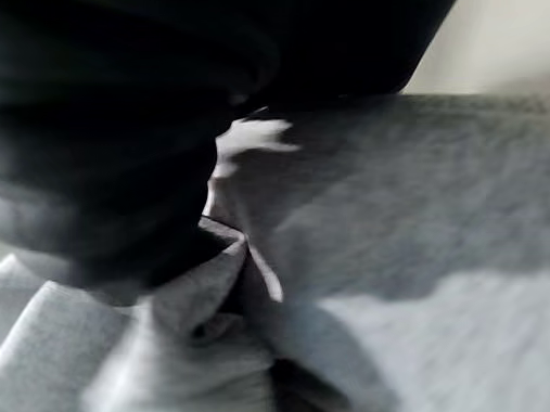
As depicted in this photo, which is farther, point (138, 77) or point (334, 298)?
point (334, 298)

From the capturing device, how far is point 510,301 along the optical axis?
0.085 metres

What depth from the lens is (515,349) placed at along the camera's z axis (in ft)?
0.253

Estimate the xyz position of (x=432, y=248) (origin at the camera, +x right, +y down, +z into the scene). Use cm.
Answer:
(4.4, 1.2, 9.7)

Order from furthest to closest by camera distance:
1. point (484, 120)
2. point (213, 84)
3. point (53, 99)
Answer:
point (484, 120) → point (213, 84) → point (53, 99)

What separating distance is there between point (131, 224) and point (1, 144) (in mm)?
30

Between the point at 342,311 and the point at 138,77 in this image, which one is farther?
the point at 342,311

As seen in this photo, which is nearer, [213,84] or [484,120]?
[213,84]

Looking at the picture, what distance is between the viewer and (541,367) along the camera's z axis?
76mm

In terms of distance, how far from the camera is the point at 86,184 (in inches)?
2.61

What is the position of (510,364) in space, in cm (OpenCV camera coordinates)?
(5.1, 3.5, 7.6)

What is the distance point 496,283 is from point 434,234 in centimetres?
1.9

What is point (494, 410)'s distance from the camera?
0.075 metres

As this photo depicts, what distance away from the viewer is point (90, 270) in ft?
0.256

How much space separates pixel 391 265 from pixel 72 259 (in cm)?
7.9

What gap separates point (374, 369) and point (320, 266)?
28mm

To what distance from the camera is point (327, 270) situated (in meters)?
0.092

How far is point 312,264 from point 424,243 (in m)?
0.033

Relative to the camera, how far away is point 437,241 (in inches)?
3.88

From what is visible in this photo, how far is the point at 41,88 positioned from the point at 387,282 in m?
0.084

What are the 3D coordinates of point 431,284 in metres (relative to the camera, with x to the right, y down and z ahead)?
(0.040, 0.020, 0.089)

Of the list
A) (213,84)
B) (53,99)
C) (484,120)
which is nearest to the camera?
(53,99)

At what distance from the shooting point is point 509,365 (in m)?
0.076
